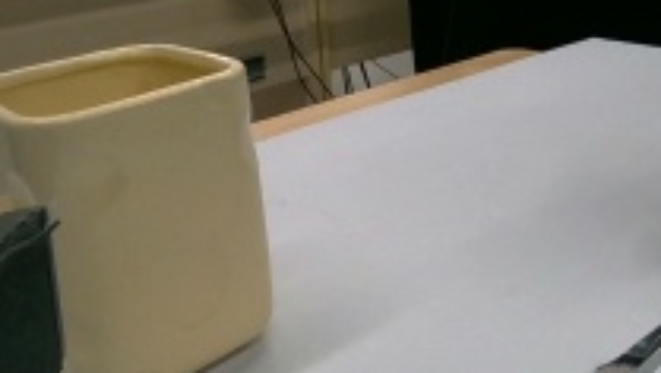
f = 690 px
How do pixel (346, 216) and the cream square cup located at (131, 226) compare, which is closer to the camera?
Looks like the cream square cup located at (131, 226).

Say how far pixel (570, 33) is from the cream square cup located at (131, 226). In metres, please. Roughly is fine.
Somewhere around 1.61 m.

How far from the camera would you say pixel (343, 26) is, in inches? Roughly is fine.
The depth is 74 in.

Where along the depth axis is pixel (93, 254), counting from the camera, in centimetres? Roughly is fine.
The camera is 21 cm from pixel (93, 254).

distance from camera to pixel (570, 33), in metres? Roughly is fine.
Somewhere near 1.65 m.

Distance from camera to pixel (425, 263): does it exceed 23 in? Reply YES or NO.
NO

